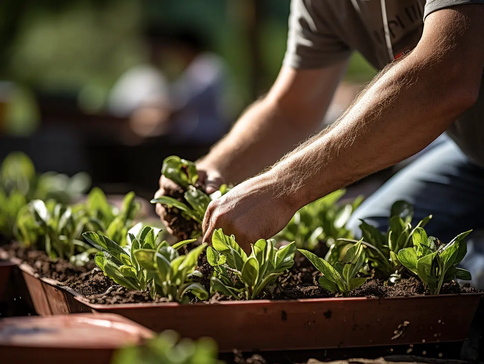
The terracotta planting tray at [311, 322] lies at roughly 0.928 m from the camera.
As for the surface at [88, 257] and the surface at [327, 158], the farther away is the surface at [88, 257].
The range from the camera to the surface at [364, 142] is 0.957 m.
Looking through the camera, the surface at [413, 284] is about 1.005 m away.
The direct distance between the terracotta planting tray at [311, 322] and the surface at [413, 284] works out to 0.159 m.
